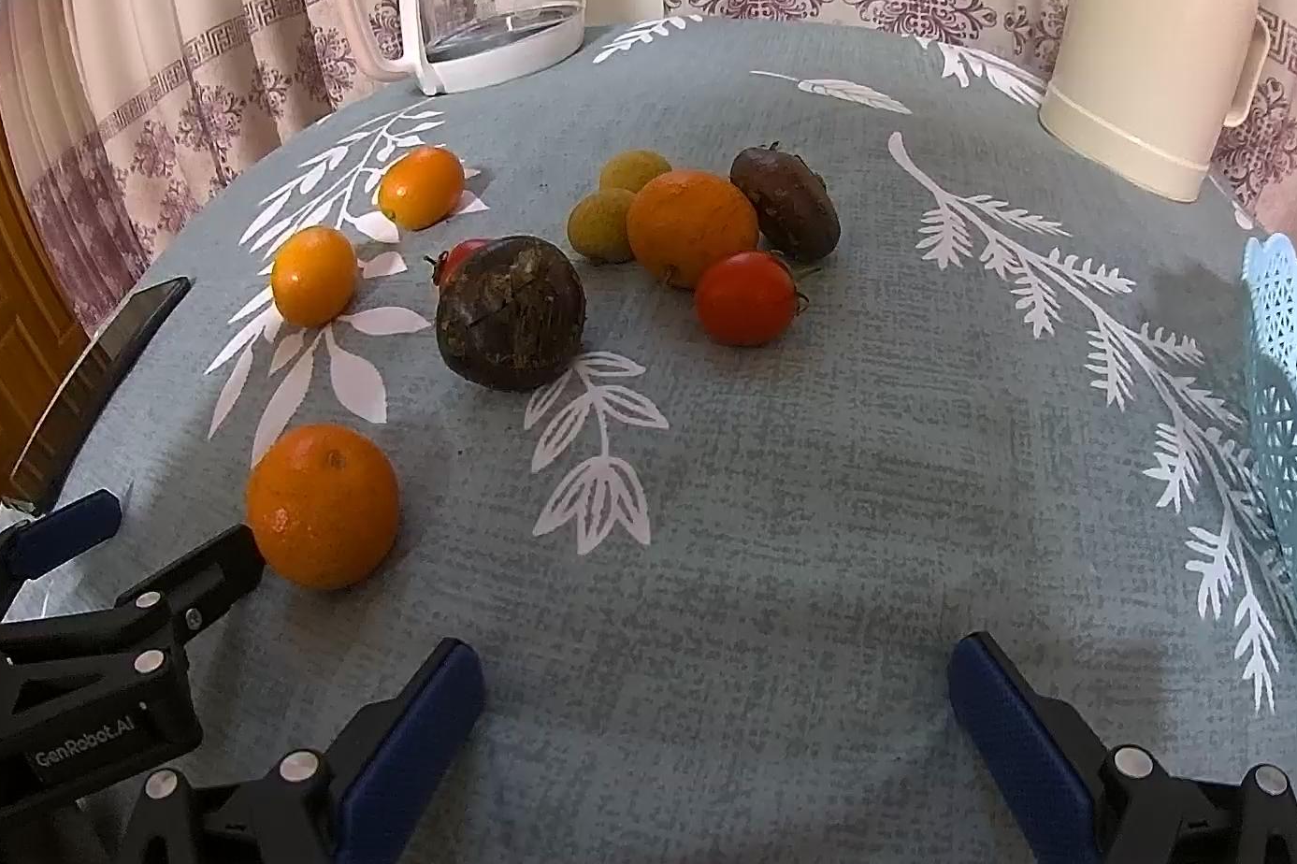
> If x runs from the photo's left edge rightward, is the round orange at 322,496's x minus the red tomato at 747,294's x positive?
no
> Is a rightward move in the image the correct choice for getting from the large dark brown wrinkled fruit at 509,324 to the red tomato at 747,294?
yes
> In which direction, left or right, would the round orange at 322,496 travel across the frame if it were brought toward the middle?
right
